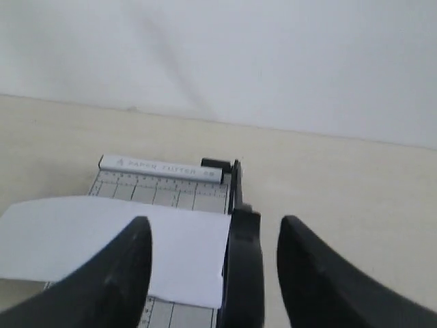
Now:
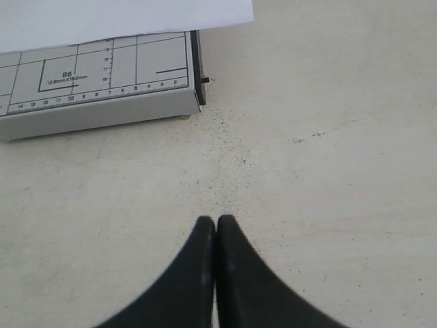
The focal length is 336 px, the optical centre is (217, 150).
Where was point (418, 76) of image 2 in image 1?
out of view
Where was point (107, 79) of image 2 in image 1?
out of view
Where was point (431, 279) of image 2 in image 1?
out of view
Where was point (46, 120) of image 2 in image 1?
out of view
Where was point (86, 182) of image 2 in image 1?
out of view
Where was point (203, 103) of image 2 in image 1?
out of view
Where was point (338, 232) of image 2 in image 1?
out of view
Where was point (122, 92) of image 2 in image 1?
out of view
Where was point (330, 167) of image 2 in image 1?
out of view
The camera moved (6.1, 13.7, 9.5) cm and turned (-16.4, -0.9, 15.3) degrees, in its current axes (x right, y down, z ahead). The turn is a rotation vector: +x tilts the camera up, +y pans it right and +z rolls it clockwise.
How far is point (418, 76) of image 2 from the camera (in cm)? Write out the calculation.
In image 1: out of view, so can't triangulate
Depth ~ 26.4 cm
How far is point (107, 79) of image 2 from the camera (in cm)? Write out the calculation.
In image 1: out of view, so can't triangulate
Depth ~ 26.2 cm
